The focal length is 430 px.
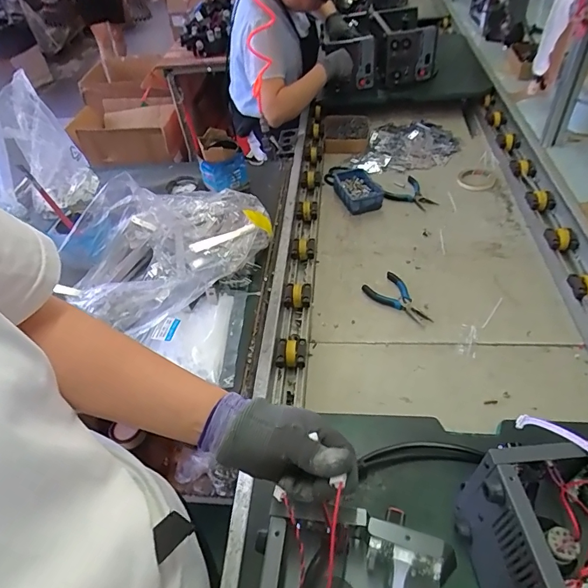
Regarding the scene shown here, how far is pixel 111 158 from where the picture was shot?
6.855ft

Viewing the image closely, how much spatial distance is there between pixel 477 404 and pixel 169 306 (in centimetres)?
54.5

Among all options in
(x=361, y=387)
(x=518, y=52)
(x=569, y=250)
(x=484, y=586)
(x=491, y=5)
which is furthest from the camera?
(x=491, y=5)

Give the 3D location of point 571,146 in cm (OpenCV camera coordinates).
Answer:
(71.2, -37.9, 110.3)

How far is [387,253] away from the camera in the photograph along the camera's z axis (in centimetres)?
100.5

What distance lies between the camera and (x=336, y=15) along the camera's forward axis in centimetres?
133.0

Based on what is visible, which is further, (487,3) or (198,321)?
(487,3)

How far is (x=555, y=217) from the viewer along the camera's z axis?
0.995 metres

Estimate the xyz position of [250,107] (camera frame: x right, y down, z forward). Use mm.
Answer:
(-144, -614, 1412)

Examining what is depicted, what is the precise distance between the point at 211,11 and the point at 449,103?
1099 millimetres

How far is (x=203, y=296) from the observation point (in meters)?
0.791

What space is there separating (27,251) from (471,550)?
0.539 m

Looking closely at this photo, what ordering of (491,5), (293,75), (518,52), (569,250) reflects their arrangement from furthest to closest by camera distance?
(491,5) → (518,52) → (293,75) → (569,250)

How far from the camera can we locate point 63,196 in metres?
0.994

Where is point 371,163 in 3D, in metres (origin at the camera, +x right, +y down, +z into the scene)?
(0.227, -0.380, 1.254)

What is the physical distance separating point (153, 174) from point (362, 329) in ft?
2.336

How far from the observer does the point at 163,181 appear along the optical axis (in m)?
1.134

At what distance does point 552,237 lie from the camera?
923mm

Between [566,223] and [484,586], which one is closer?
[484,586]

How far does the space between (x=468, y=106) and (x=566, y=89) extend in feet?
0.967

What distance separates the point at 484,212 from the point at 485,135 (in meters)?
0.409

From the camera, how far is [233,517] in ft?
1.832

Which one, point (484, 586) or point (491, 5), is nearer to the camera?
point (484, 586)
